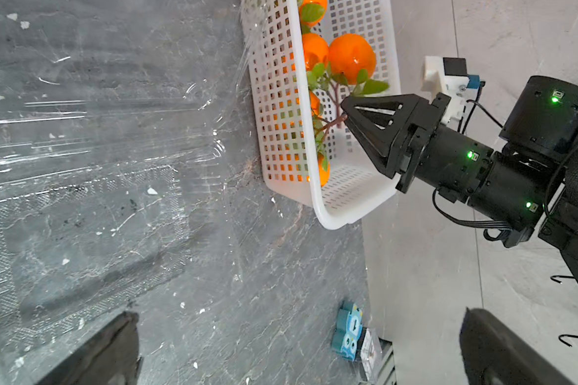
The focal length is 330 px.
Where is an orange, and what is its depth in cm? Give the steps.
Location: (352, 55)
Endpoints: (329, 67), (372, 49)
Apparent span = √((372 − 329)² + (67 − 49)²) = 47 px
Real span ≈ 5.6 cm
Distance = focal length × real span / apparent span = 330 × 5.6 / 47 = 39.3 cm
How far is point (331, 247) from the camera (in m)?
0.52
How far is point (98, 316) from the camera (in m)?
0.25
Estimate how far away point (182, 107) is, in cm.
32.4
